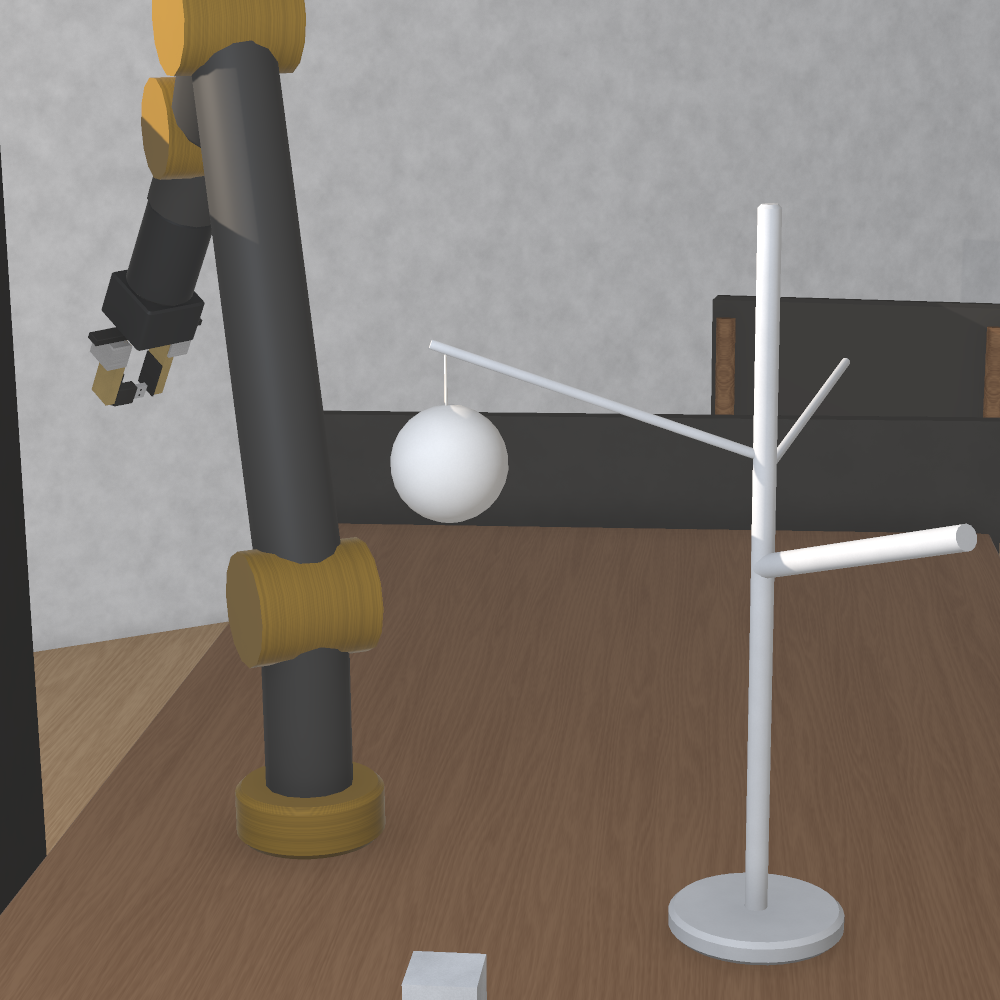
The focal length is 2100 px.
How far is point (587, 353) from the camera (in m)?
4.70
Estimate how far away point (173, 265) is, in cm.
158.8
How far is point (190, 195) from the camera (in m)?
1.55
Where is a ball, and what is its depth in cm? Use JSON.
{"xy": [449, 463], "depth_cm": 112.5}
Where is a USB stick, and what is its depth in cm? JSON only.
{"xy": [130, 392], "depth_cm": 169.0}
